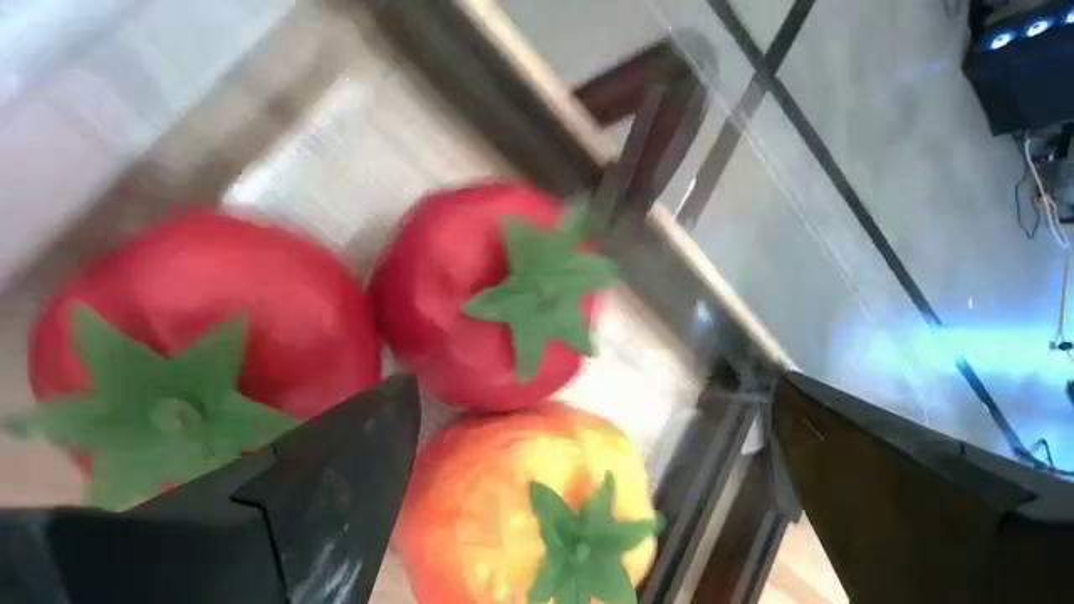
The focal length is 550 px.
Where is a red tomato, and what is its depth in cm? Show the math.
Position in the image: (445, 254)
Endpoints: (458, 190), (486, 410)
Apparent span = sqrt((486 - 458)**2 + (410 - 190)**2) = 222 px
True span ~ 5.6 cm
Distance from the camera = focal length * true span / apparent span = 550 * 5.6 / 222 = 13.9 cm
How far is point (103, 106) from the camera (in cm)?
14.0
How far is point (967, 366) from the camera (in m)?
2.44
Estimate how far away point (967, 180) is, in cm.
251.6
